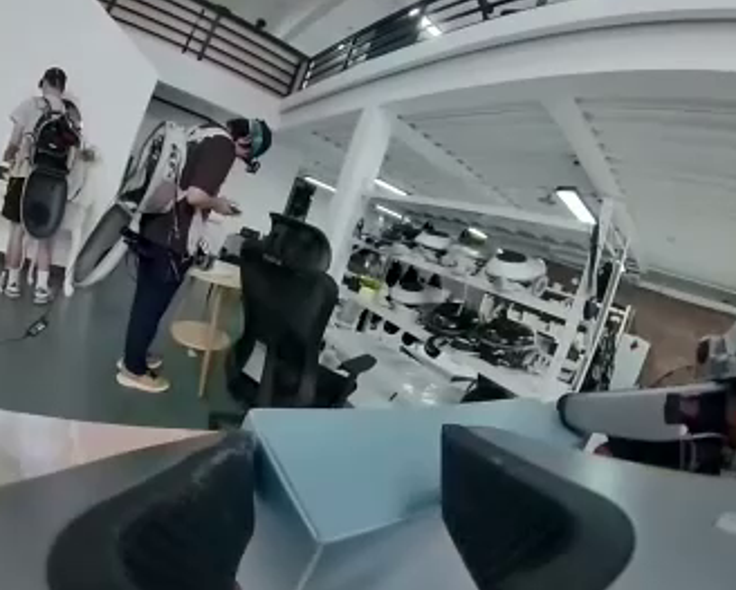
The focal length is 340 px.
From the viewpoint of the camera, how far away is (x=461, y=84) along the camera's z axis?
2.005 meters

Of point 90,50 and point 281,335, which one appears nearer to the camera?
point 281,335

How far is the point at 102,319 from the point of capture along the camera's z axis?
2.114 meters

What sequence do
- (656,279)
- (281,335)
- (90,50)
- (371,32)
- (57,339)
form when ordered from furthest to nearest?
(656,279) → (371,32) → (90,50) → (57,339) → (281,335)

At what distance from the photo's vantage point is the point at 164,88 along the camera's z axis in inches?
145.01

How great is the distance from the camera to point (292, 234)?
1.170 metres

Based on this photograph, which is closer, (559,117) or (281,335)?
(281,335)

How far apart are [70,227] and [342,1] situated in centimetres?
529.5

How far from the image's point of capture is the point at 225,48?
3.759 meters

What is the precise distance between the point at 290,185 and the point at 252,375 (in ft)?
17.936

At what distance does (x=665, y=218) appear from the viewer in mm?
3208

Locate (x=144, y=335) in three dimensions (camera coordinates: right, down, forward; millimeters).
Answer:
(-1158, 229, 1565)

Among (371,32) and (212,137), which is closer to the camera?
(212,137)

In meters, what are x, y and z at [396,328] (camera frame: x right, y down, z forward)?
(0.262, 0.317, 3.155)

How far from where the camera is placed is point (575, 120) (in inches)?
81.28

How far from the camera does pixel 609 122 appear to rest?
207.1cm

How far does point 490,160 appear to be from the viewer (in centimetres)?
378.2

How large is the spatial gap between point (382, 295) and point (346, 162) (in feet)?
4.134

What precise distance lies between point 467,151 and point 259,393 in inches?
143.75

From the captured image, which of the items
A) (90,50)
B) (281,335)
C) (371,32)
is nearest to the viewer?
(281,335)

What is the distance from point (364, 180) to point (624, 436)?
9.522ft

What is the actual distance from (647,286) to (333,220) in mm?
5811

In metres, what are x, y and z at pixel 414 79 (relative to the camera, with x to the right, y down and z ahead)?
(0.382, -1.702, 2.365)
